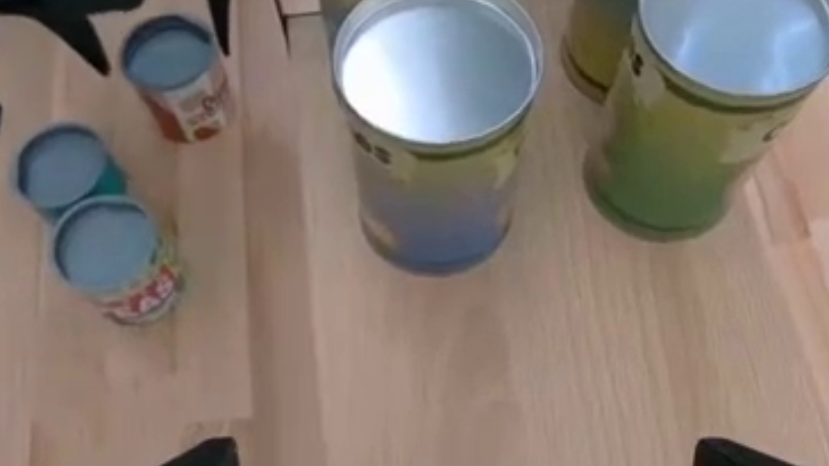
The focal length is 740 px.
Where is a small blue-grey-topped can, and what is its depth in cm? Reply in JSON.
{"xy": [67, 171], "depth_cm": 48.2}
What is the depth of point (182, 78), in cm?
47.6
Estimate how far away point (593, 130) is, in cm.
33.9
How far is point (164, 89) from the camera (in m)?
0.47
